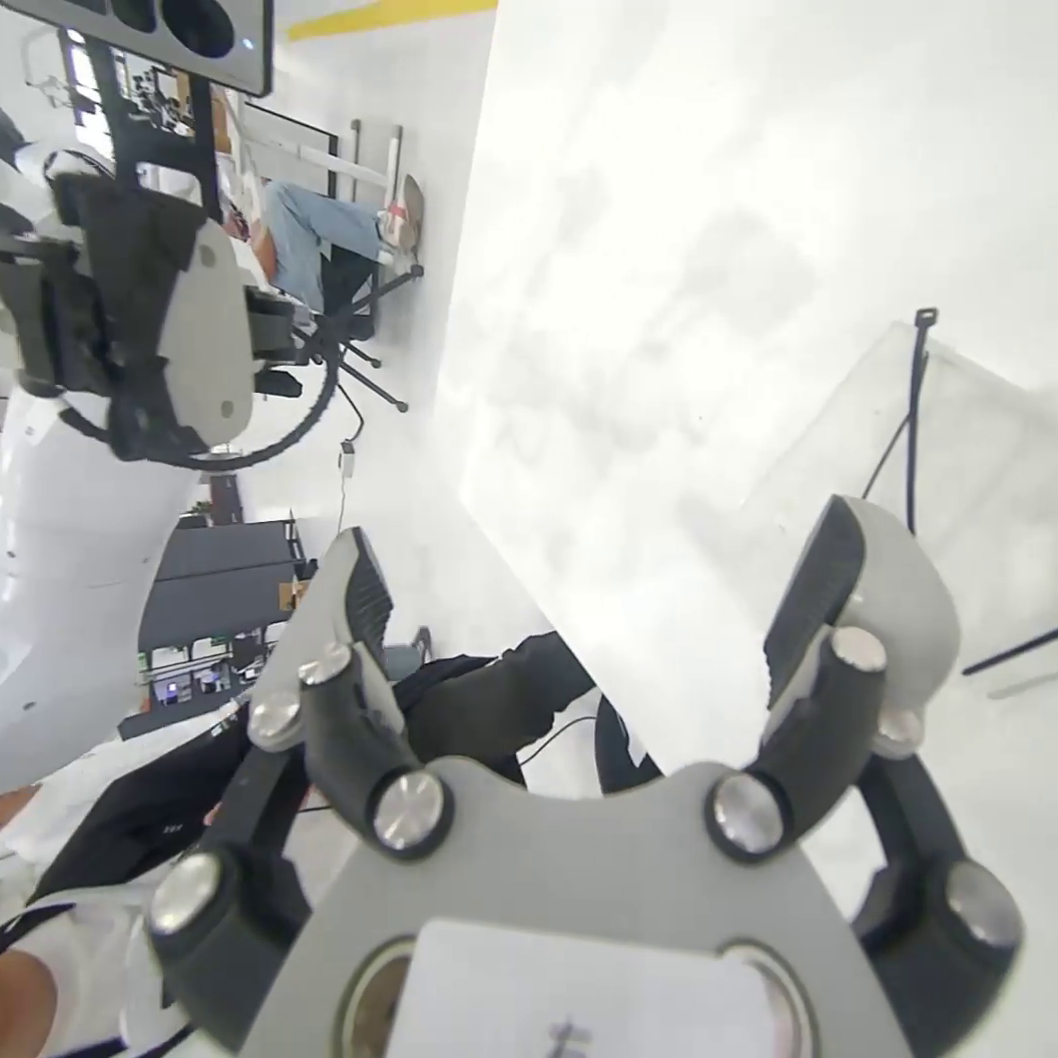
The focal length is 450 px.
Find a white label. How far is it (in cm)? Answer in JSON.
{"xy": [483, 990], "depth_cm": 4.5}
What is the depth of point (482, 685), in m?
0.739
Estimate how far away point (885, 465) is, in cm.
16.3
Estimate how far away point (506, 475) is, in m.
0.357
